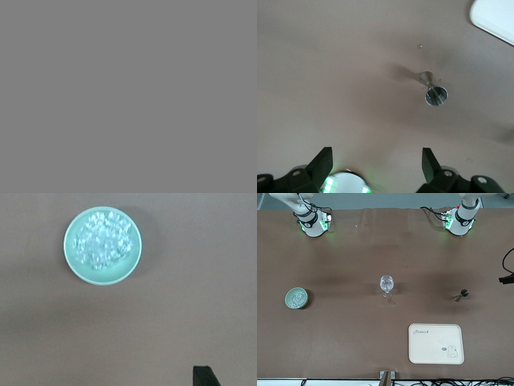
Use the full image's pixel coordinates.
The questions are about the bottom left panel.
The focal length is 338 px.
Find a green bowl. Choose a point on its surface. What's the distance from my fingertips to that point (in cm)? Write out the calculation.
Where the fingertips would meet: at (94, 373), depth ≈ 16.4 cm
Green bowl: at (103, 246), depth ≈ 60.1 cm
Forward = object depth - fingertip depth = 60.1 - 16.4 = 43.7 cm
Right of the fingertips ≈ -1.2 cm
Down from the fingertips ≈ -6.6 cm
Straight-line distance = √(forward² + right² + down²) = √(43.7² + (-1.2)² + (-6.6)²) = 44.2 cm
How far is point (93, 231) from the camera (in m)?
0.60
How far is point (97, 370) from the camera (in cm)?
66.4
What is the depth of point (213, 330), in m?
0.65
